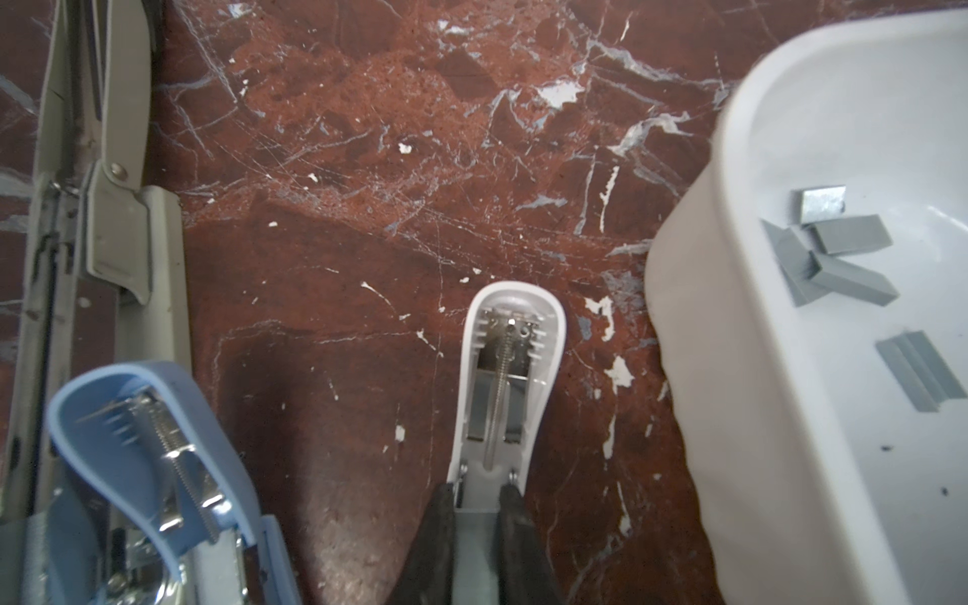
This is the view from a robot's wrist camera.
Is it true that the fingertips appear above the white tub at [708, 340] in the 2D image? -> Nope.
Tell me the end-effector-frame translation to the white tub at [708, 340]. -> 63 millimetres to the right, then 40 millimetres up, then 13 millimetres forward.
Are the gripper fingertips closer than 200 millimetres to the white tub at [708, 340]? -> Yep.
